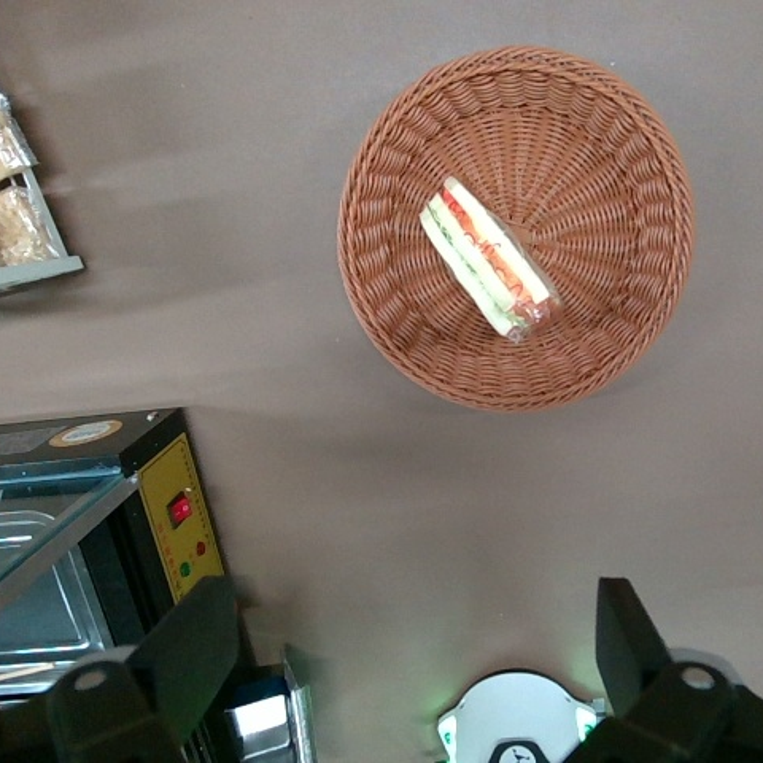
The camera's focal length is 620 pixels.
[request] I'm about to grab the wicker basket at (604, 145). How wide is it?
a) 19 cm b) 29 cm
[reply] b)
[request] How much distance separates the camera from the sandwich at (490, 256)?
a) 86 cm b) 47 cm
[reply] b)
